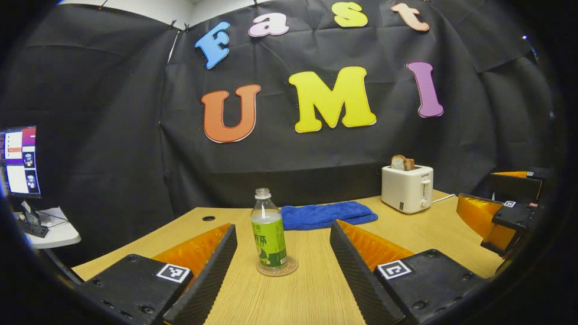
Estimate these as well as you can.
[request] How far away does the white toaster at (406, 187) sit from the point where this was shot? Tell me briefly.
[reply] The distance from the camera to the white toaster at (406, 187) is 20 in.
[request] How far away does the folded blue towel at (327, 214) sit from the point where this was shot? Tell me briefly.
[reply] The distance from the camera to the folded blue towel at (327, 214) is 22 in.
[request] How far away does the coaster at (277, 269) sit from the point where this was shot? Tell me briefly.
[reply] The distance from the camera to the coaster at (277, 269) is 13 in.
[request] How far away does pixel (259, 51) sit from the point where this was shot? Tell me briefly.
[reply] The distance from the camera to pixel (259, 51) is 31 in.
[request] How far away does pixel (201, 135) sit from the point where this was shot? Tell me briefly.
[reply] The distance from the camera to pixel (201, 135) is 32 in.
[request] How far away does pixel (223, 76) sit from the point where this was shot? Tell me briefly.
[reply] The distance from the camera to pixel (223, 76) is 32 in.
